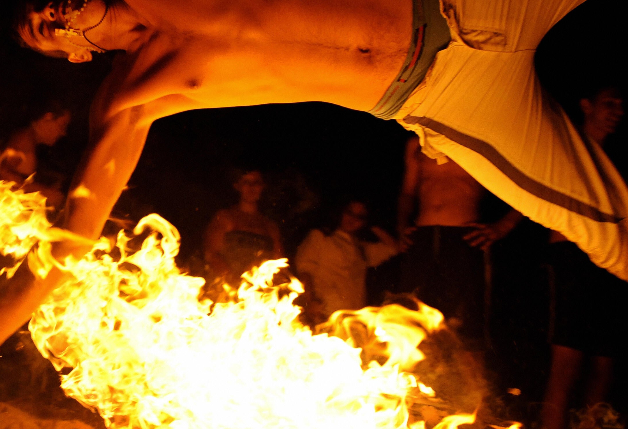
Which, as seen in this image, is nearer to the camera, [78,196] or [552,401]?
[78,196]

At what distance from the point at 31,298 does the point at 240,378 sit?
1166 millimetres

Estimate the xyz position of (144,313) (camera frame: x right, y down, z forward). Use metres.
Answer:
(-0.96, 0.55, 3.02)

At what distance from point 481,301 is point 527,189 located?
1767mm

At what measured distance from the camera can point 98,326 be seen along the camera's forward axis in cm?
297

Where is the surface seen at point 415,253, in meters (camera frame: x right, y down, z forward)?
(0.71, 0.27, 3.98)

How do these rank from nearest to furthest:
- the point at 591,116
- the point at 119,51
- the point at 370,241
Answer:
the point at 119,51 → the point at 591,116 → the point at 370,241

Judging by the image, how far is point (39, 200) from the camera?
367 centimetres

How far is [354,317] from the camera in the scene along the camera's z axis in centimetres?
417

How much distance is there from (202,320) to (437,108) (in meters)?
1.72

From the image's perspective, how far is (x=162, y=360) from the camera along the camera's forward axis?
9.64ft

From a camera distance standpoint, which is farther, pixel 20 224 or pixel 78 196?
pixel 20 224

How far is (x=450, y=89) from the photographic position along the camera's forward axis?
2440mm

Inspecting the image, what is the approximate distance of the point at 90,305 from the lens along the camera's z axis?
9.77 ft

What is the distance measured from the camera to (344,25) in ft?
7.33

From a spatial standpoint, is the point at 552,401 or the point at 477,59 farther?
the point at 552,401

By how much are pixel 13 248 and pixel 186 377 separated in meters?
1.32

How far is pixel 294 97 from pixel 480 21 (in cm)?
85

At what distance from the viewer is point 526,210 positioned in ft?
8.74

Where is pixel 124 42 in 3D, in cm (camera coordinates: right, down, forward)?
(-92, -84, 253)

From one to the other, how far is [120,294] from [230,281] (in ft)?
4.70

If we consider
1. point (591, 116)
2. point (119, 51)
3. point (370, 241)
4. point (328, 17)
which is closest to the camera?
point (328, 17)

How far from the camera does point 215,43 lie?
2.25 metres
